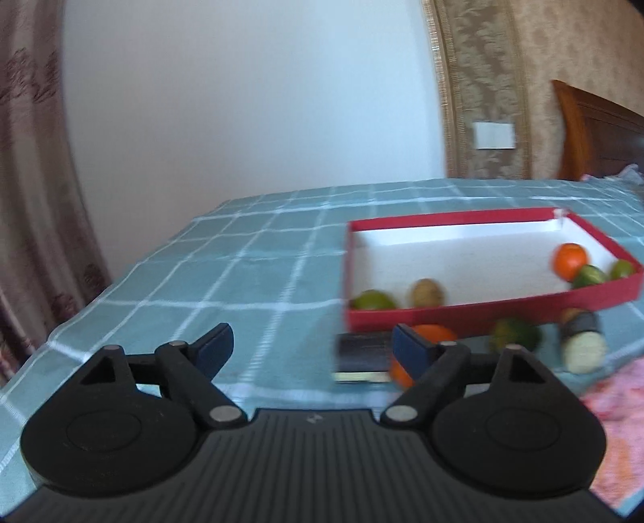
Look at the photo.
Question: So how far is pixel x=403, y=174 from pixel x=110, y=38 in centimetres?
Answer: 109.1 centimeters

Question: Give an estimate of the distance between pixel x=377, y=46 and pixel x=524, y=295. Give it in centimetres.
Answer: 84.8 centimeters

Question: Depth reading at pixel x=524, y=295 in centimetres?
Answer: 22.1 centimeters

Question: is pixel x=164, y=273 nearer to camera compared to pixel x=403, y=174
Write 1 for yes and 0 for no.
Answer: 1

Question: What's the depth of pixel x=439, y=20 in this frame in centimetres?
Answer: 63.1 centimeters

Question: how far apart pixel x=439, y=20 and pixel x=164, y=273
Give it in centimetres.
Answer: 96.4 centimeters

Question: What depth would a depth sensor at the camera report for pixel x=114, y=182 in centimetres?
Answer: 79.5 centimeters

